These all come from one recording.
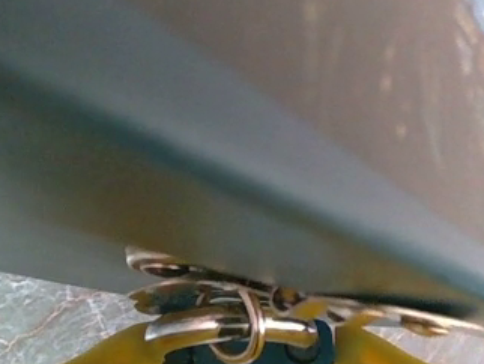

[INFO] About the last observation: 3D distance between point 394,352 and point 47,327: 0.094 metres
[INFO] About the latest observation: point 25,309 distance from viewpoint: 0.140 metres
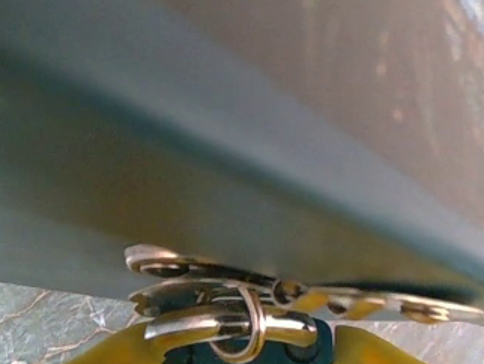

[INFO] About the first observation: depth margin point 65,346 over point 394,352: 0.068 metres
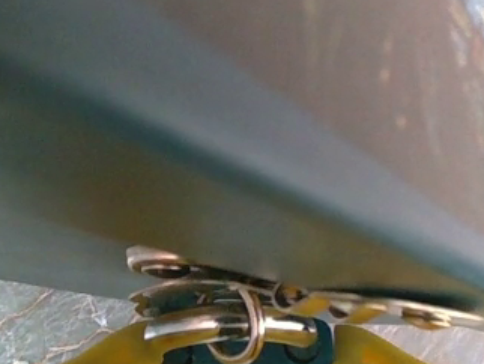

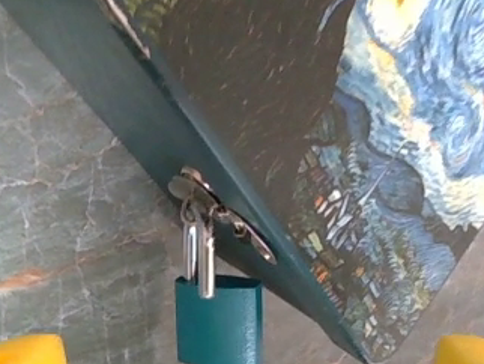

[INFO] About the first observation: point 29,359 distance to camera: 0.145 metres
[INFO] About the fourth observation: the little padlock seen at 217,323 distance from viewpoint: 0.164 metres
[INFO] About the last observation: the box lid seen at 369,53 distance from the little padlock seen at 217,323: 0.082 metres
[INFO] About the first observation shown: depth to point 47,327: 0.146 metres
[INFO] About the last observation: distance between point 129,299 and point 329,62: 0.127 metres
